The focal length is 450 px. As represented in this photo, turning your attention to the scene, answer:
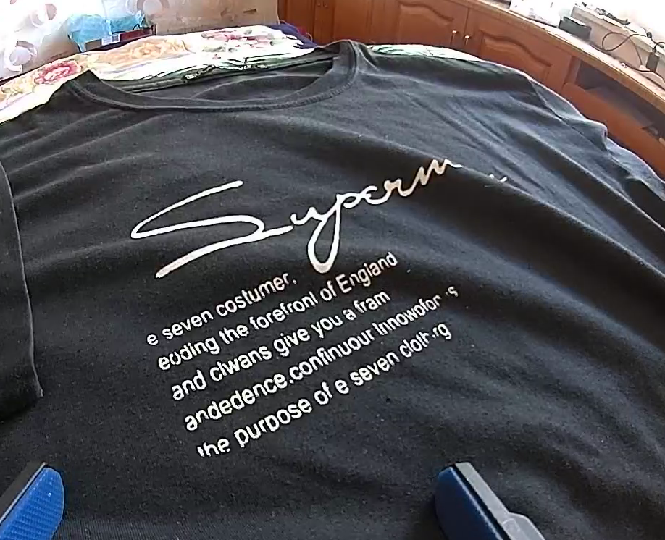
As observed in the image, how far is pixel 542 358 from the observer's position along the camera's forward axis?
14.1 cm

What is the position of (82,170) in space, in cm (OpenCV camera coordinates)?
(-11.0, -5.0, 17.8)

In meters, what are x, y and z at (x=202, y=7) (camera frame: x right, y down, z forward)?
(-0.502, -1.194, 1.697)

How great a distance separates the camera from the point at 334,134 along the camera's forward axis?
0.713ft

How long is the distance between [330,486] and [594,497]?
82 mm

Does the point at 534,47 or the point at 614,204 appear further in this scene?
the point at 534,47

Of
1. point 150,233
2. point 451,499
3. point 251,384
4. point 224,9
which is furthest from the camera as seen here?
point 224,9

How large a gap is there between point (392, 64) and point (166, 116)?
18.6 centimetres

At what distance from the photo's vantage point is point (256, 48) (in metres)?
1.15

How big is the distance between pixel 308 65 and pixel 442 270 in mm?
211

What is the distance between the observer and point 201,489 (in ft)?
0.31

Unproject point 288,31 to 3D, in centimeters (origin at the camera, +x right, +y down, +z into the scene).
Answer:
(-10.6, -78.7, 132.1)

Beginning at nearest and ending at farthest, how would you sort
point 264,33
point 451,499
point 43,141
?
point 451,499 < point 43,141 < point 264,33

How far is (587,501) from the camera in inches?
4.12

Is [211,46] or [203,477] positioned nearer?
[203,477]

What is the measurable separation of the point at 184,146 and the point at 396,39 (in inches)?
61.42

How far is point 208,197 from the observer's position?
175 mm

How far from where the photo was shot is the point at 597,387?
0.447 feet

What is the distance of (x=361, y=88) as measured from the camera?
0.28 metres

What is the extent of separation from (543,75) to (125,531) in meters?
1.41

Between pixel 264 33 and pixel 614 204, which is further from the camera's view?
pixel 264 33

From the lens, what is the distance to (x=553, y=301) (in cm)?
16.0

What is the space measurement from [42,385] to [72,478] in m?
0.03
